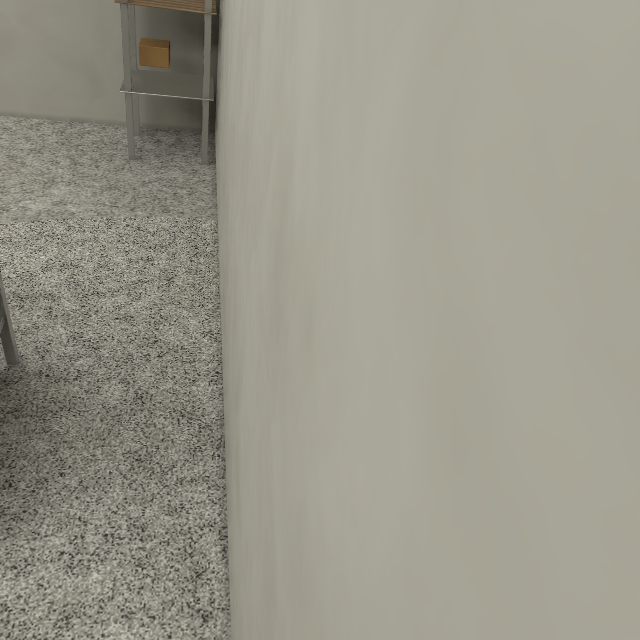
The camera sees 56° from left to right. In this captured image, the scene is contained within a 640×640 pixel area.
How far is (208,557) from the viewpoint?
1891 mm

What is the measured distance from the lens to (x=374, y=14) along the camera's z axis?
421 millimetres

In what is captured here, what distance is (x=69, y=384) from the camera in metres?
2.369

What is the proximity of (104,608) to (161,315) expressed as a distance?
1356 millimetres

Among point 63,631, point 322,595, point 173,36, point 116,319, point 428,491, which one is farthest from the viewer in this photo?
point 173,36

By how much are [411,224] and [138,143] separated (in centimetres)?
423.6

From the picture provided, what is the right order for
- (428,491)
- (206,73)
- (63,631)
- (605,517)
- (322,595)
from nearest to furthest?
(605,517) < (428,491) < (322,595) < (63,631) < (206,73)

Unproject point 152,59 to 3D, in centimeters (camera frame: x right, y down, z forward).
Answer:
(-103.7, -161.3, 372.9)

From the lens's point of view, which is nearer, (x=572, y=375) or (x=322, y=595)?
(x=572, y=375)

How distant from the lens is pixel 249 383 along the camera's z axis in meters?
1.310

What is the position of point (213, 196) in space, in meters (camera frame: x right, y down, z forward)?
(-0.662, -0.768, 3.746)

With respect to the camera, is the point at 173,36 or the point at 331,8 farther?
the point at 173,36

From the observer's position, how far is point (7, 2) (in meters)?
3.804

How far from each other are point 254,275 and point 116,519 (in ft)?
3.747

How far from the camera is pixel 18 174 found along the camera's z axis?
11.849 feet

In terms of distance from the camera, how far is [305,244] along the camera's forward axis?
2.199ft

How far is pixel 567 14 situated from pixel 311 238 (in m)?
0.446

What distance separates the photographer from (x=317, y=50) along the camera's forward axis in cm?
62.4

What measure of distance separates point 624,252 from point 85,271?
3056 mm

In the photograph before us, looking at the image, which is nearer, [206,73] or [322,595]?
[322,595]

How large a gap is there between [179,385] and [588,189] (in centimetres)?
237.5

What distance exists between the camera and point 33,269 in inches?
114.56

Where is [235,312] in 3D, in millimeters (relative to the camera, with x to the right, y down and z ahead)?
(-254, -23, 1814)
